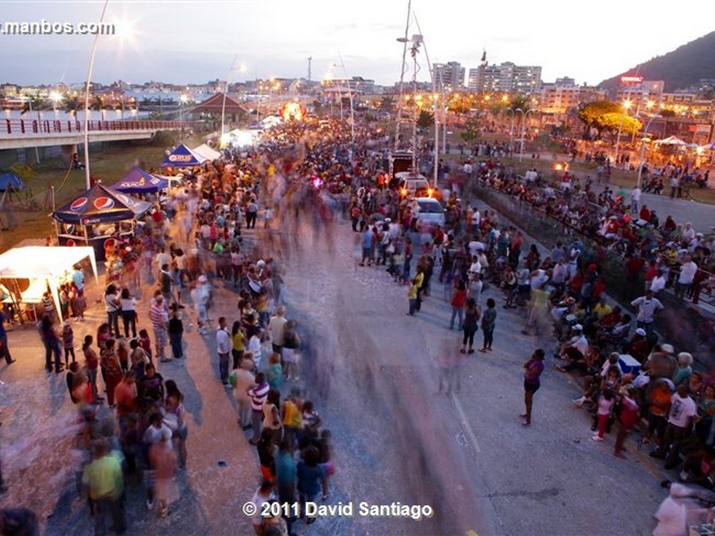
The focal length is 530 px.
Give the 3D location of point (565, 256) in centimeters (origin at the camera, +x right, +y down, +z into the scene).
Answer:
(623, -34, 1605)

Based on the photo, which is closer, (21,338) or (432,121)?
(21,338)

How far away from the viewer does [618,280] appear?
15.1 m

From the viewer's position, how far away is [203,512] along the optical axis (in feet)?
22.0

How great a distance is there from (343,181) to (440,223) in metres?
9.42

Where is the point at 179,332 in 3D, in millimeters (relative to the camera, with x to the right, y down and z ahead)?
(-3526, 1282, 10318)

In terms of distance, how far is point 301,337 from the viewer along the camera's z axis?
38.1ft

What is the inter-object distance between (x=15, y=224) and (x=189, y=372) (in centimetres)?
1652

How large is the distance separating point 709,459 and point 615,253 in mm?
9801

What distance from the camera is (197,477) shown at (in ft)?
24.0

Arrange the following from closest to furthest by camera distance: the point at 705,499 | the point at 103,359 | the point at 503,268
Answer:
the point at 705,499
the point at 103,359
the point at 503,268

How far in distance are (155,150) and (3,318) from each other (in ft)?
156

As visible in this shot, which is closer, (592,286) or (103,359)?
(103,359)

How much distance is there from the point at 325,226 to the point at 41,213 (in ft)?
45.4

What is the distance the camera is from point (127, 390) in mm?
7295

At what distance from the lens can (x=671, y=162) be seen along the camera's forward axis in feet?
136

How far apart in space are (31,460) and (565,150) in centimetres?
5466

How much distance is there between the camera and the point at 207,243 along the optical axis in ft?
54.6

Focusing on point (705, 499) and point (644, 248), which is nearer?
point (705, 499)

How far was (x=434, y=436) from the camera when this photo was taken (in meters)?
8.40

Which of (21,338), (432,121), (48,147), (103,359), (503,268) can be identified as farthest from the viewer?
(432,121)

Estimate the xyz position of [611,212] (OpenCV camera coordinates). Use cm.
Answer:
(1013, -222, 2143)

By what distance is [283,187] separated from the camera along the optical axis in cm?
2606
